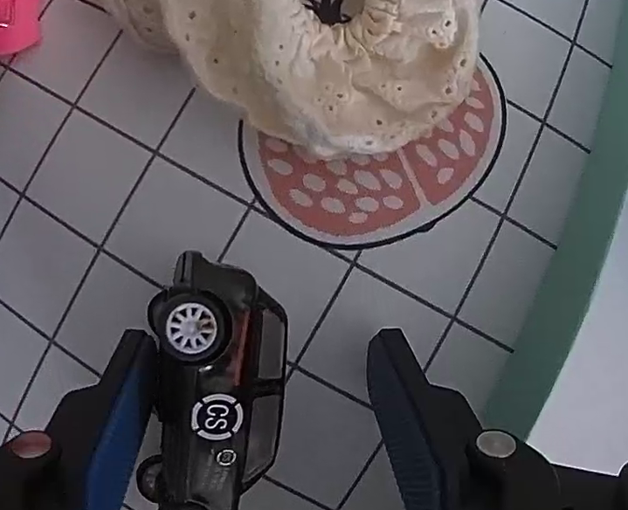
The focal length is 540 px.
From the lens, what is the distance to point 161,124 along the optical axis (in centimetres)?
13.3

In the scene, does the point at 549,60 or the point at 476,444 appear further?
the point at 549,60

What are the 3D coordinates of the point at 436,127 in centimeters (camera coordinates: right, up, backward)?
(3.2, 3.2, -13.4)

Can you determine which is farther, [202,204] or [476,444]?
[202,204]

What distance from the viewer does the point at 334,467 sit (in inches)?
5.16

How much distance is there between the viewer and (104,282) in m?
0.132

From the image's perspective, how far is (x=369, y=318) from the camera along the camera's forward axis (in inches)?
5.26

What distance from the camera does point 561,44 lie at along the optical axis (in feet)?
0.448

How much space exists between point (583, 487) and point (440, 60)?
9.4 cm

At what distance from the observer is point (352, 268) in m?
0.134

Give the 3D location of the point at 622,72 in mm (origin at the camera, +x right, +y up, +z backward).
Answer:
(89, 48, -127)

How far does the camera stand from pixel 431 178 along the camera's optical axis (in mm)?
134

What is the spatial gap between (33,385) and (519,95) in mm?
156

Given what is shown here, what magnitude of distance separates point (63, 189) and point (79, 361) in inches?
1.85

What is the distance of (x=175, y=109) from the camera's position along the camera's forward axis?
13.4 cm

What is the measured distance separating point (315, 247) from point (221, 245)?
0.024 meters

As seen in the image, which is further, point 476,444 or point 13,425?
point 13,425

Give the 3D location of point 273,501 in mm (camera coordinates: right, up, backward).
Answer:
(-9, -65, -130)

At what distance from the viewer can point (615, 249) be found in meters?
0.132

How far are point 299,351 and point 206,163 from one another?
0.053 m
